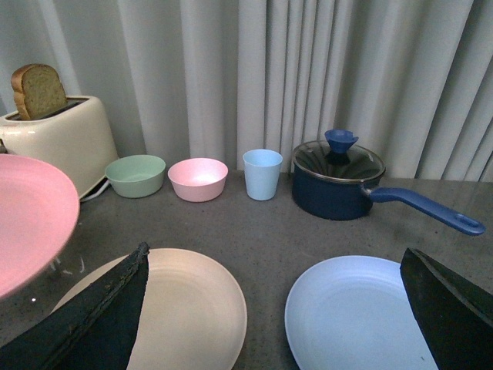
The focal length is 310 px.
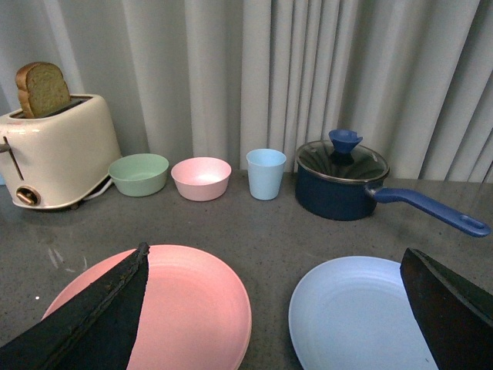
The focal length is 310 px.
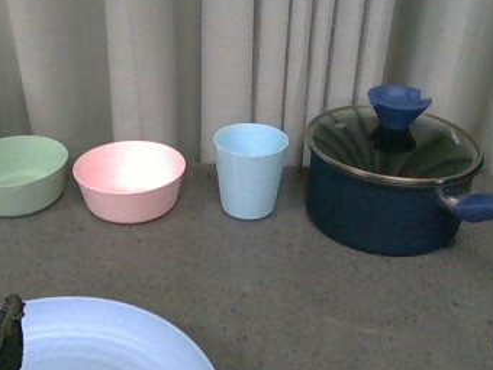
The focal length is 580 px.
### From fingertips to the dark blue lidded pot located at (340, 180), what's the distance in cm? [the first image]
Around 42 cm to the dark blue lidded pot located at (340, 180).

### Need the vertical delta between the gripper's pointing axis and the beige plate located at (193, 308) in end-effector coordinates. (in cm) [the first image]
Move 24 cm down.

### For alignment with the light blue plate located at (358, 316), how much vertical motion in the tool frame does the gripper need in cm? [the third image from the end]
That's 25 cm down, gripper frame.

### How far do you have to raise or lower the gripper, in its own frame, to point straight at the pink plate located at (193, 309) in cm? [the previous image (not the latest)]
A correction of 24 cm down.

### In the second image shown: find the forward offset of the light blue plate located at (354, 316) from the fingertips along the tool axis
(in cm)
17 cm along the approach axis.

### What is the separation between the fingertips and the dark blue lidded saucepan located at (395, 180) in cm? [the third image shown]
My estimate: 42 cm.

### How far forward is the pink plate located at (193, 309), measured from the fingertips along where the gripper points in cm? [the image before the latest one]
Estimated 17 cm.

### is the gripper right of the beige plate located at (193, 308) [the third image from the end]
Yes

